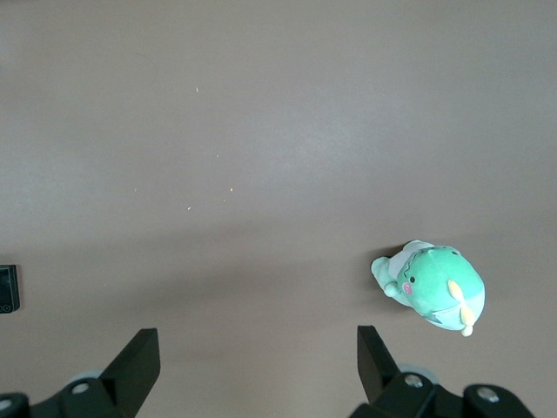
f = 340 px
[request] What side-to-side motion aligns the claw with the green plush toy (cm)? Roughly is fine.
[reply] 20 centimeters to the right.
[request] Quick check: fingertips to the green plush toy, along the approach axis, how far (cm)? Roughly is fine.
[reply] 26 centimeters.
